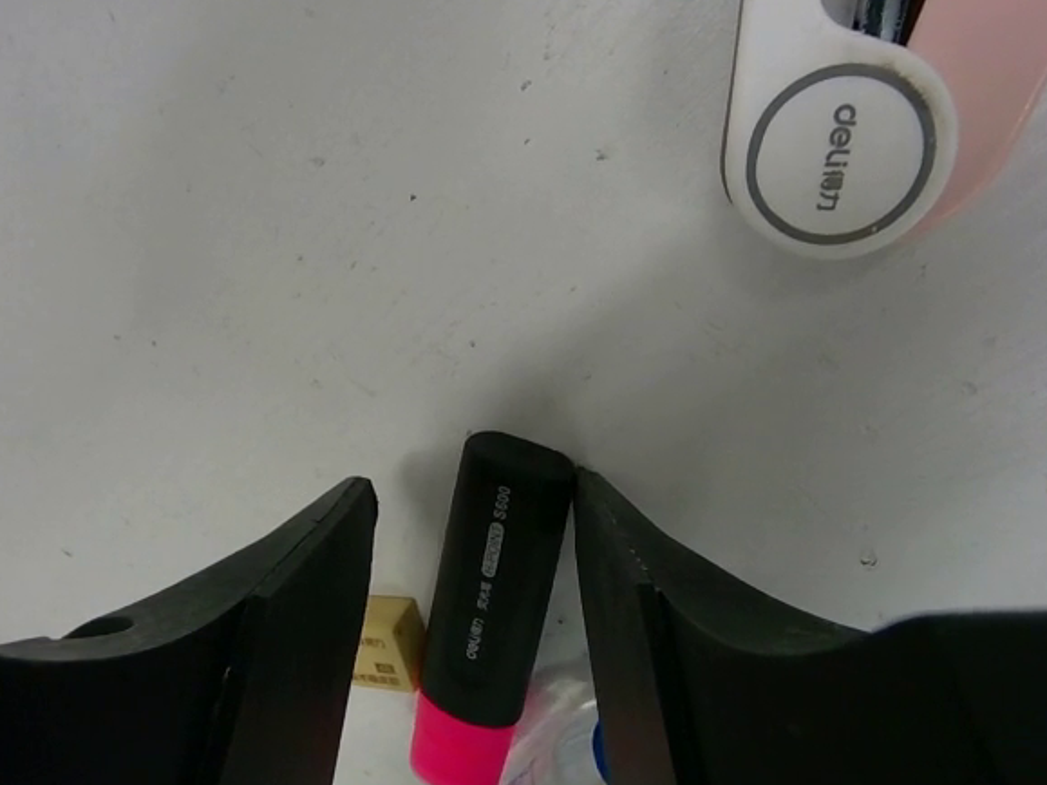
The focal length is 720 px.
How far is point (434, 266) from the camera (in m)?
0.14
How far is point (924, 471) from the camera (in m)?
0.13
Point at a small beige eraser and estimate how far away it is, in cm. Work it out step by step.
Location: (389, 655)
Endpoints: (384, 687), (396, 597)
Apparent span = sqrt((396 - 384)^2 + (687 - 597)^2) = 91 px
True span ≈ 2.3 cm
Depth = focal length * true span / apparent span = 720 * 2.3 / 91 = 18.2 cm
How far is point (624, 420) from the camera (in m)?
0.14
